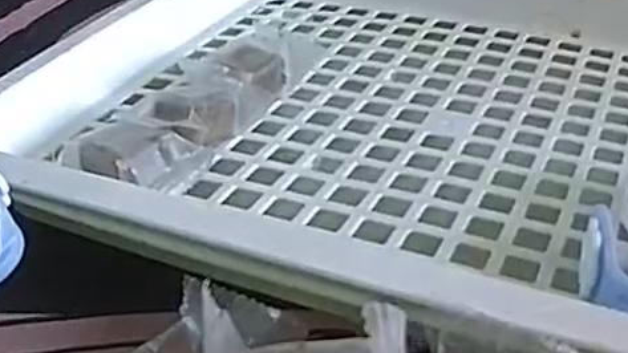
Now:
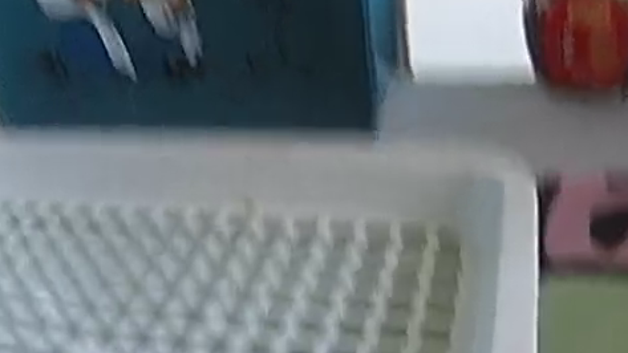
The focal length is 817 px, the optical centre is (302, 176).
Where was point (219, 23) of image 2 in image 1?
out of view
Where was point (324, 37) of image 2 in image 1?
out of view
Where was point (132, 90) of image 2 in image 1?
out of view
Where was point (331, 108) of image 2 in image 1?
out of view
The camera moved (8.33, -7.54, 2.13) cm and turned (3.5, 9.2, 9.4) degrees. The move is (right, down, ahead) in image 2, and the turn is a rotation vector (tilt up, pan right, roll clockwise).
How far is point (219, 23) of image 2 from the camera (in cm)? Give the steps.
In image 1: out of view, so can't triangulate
Depth ≈ 46.8 cm
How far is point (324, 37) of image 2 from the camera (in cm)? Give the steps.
In image 1: out of view, so can't triangulate
Depth ≈ 45.1 cm
